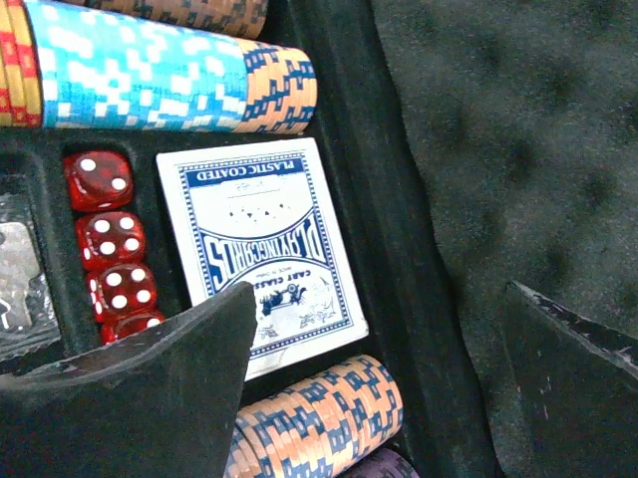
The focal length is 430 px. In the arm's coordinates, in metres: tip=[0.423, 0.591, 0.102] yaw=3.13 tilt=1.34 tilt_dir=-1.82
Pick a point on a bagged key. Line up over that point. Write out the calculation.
Bagged key: pixel (2, 318)
Where the gripper would land: (304, 307)
Error right in the picture ≈ -0.092 m
Error up in the picture ≈ -0.013 m
Picture right, in the arm's axes = (cos(yaw), sin(yaw)) = (cos(3.13), sin(3.13)) = (-1.000, 0.012)
Picture up, in the arm's axes = (-sin(yaw), cos(yaw)) = (-0.012, -1.000)
Move = error right * picture right + error up * picture up = -0.092 * (-1.000, 0.012) + (-0.013) * (-0.012, -1.000) = (0.092, 0.012) m
Target = tip + move = (0.423, 0.591) + (0.092, 0.012) = (0.515, 0.603) m
Distance to move = sqrt(0.092^2 + 0.012^2) = 0.093 m
Lined up already (within 0.02 m)? 0.093 >= 0.02, so no
